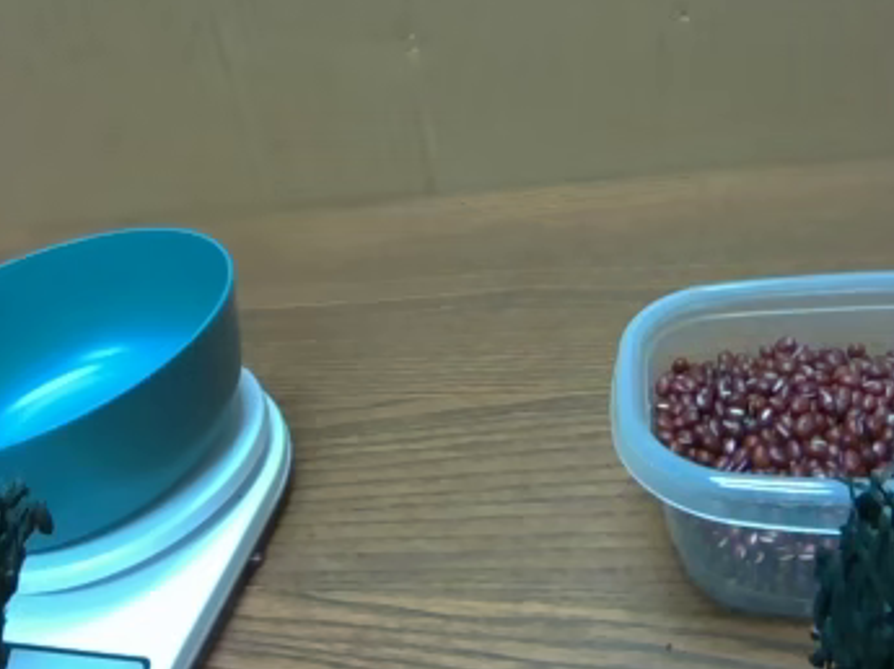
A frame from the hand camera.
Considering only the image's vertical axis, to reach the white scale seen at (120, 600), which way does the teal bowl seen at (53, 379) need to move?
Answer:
Down
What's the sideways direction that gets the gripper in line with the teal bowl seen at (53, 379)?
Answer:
Left
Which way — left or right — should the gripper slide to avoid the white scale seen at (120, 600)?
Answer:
Right
